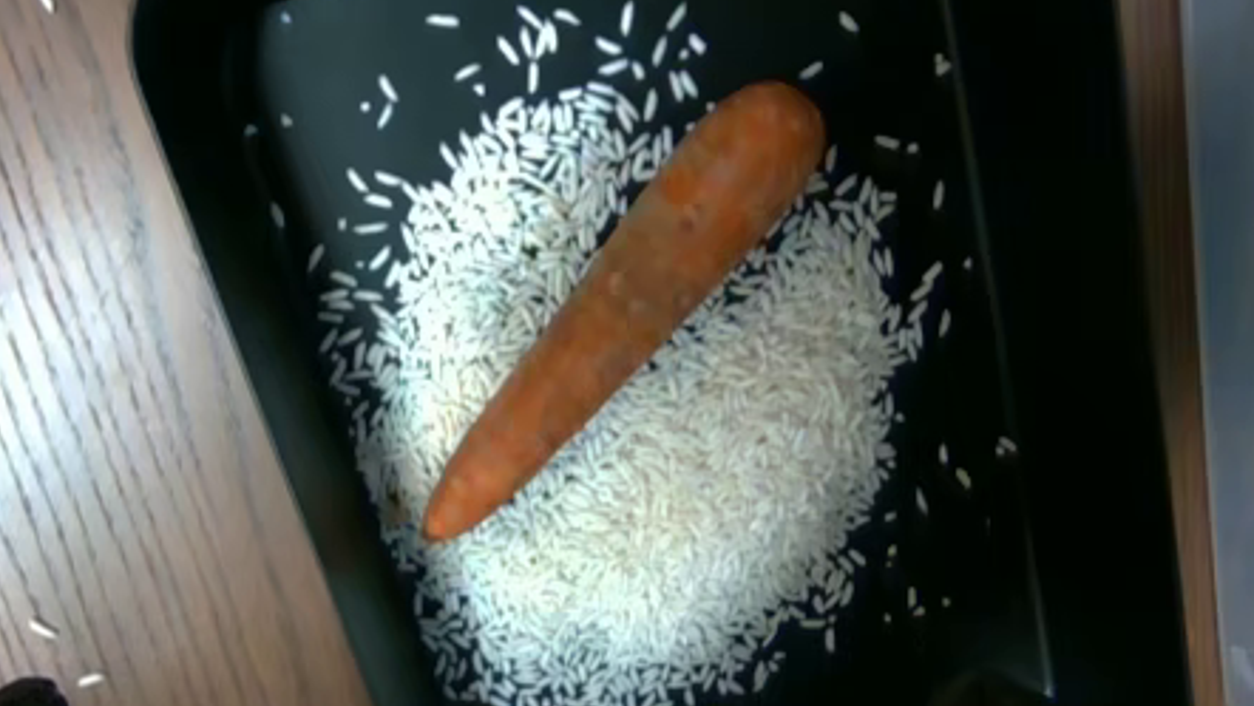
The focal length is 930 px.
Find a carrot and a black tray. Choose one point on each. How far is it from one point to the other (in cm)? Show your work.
Carrot: pixel (722, 194), depth ≈ 19.4 cm
Black tray: pixel (1042, 548), depth ≈ 25.1 cm
Gap in the image plane ≈ 13.2 cm
Depth gap = 25.1 - 19.4 = 5.7 cm
Straight-line distance = √(gap in the image plane² + depth gap²) = √(13.2² + 5.7²) = 14.4 cm
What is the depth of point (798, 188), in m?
0.200
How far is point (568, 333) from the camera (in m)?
0.206
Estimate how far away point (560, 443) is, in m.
0.214
